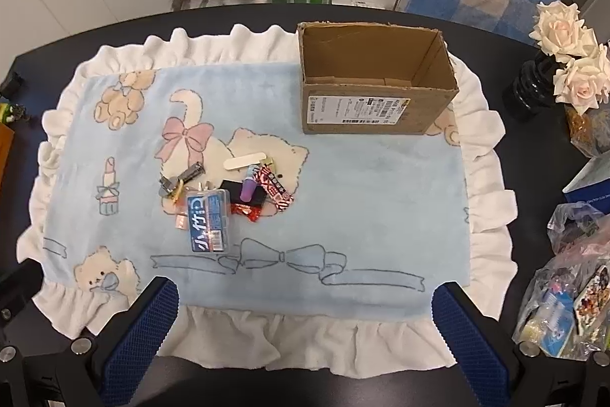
> Is it true or false that the black vase lies on the side of the red-patterned sweet wrapper opposite the right?
False.
> To hold on to the blue plastic case seen at (208, 224) with a single half-width crop, which side should I cut away, right or left?
Right.
> Which half of the photo would a careless crop have to discard to lose the black vase, left or right?
Right.
> Scanning this photo from top to bottom, which do you reach first, the nail file or the black vase?
The black vase.
